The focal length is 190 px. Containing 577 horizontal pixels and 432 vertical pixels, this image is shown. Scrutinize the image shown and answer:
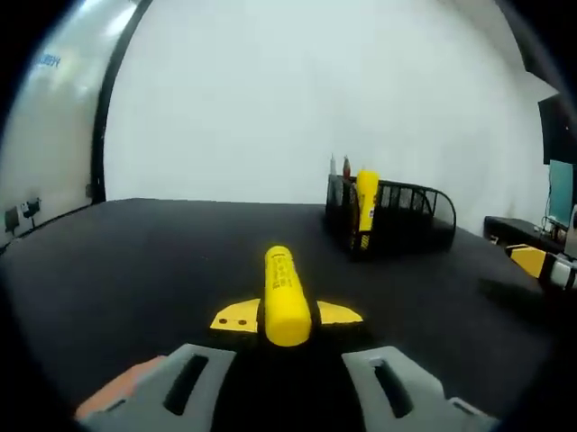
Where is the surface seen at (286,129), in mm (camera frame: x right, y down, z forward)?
(-19, -251, 512)

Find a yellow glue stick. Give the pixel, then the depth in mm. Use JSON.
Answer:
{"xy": [287, 301], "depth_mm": 106}

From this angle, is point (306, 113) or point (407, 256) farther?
point (306, 113)

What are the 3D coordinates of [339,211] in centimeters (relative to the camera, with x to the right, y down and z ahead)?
(7.6, -0.8, 30.3)

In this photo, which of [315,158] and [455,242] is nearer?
[455,242]

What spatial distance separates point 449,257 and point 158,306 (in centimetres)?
39.0

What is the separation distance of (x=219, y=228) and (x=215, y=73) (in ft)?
1.603

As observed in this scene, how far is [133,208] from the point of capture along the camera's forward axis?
1.299 ft

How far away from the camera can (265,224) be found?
0.360 metres

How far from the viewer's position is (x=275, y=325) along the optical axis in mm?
93

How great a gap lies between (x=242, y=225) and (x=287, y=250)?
18.0 centimetres

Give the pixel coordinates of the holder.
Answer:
(402,225)

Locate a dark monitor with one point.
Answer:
[559, 171]

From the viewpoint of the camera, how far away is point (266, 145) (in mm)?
519

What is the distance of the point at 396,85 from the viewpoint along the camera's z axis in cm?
49.3

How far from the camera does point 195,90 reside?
1.442ft

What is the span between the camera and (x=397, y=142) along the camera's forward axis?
0.553m

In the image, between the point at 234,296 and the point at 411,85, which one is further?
the point at 411,85

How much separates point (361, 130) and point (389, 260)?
0.456 metres

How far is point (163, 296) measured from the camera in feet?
0.431

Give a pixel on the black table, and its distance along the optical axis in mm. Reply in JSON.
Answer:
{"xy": [135, 261], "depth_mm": 171}
